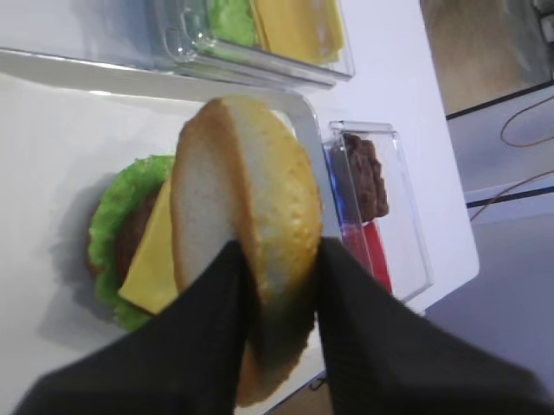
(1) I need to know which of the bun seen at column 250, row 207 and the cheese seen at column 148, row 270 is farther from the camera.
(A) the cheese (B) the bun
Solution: (A)
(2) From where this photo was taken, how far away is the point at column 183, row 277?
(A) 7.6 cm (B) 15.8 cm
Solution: (B)
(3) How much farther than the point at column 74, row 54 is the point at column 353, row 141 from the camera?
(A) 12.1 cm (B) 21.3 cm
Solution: (A)
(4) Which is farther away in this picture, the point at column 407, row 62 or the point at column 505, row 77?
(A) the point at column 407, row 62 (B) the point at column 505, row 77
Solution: (B)
